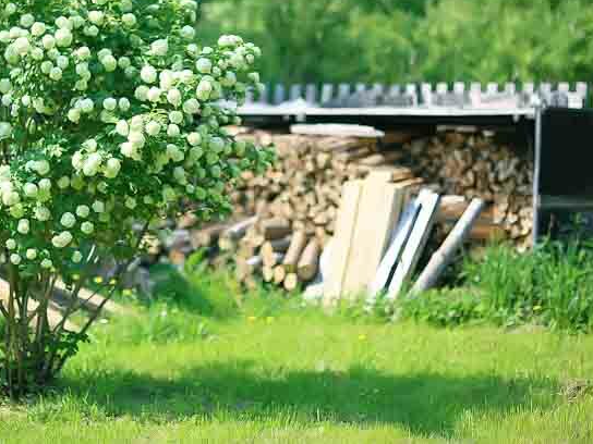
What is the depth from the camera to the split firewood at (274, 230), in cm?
1009.4
